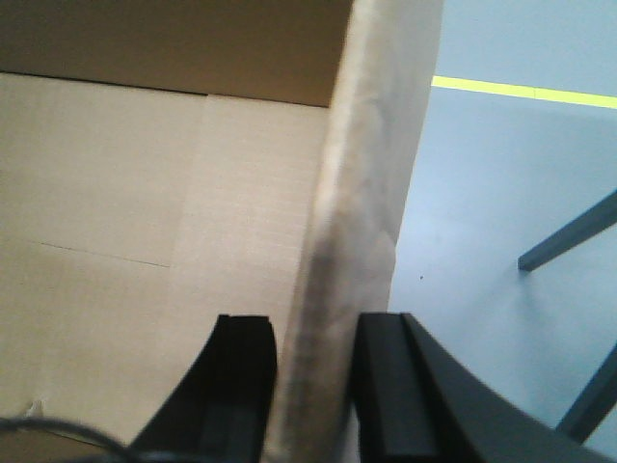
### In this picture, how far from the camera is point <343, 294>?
3.8in.

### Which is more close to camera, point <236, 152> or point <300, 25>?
Point <300, 25>.

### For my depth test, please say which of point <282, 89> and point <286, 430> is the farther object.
Point <282, 89>.

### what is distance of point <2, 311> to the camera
11.6in.

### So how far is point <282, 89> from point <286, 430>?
10.2in.

